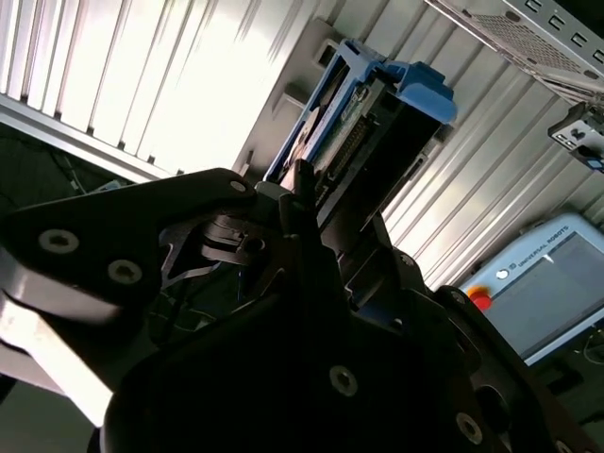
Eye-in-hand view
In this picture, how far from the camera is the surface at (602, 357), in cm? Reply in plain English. Close to 181.8cm.
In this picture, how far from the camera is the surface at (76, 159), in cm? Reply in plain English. Close to 135.2cm.
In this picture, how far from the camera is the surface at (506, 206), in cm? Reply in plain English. Close to 52.2cm.
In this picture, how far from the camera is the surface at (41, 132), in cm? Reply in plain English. Close to 46.2cm.
